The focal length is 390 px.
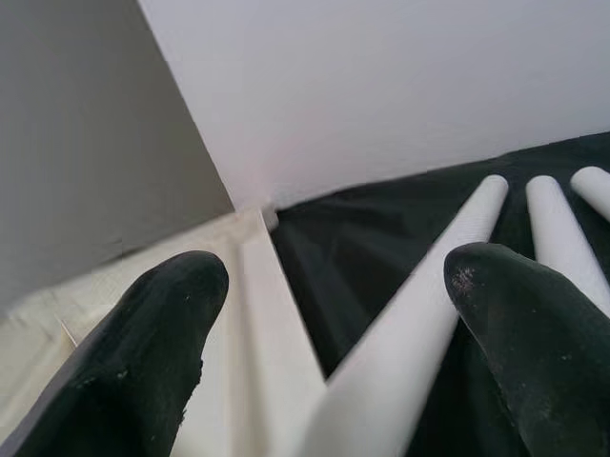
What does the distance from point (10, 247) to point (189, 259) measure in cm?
100.2

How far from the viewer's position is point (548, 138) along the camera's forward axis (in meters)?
0.393

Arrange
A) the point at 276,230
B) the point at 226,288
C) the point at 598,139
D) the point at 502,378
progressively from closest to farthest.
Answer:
the point at 502,378
the point at 226,288
the point at 598,139
the point at 276,230

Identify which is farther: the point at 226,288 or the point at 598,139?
the point at 598,139

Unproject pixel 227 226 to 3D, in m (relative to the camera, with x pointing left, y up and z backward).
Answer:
(0.110, -0.003, -0.539)

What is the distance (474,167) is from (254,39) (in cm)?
29.4

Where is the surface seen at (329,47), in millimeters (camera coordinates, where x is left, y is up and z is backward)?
(-26, 198, -427)

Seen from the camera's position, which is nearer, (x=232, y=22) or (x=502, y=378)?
(x=502, y=378)

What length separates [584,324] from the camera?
0.064 m

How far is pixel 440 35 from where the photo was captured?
393 mm

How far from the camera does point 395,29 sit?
402mm

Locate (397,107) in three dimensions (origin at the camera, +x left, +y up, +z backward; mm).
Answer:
(-103, 132, -431)

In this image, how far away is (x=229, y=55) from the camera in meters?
0.458

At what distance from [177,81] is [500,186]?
40.3cm

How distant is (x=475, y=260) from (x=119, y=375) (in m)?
0.076

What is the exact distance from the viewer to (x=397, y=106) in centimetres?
43.1

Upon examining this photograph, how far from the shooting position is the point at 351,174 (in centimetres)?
47.2

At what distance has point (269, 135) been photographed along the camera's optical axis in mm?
484

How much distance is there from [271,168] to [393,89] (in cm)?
17.7

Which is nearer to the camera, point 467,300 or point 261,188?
point 467,300

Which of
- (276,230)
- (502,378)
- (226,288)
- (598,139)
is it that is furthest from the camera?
(276,230)

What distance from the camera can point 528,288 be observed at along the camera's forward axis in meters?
0.074

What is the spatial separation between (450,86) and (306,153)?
179 millimetres
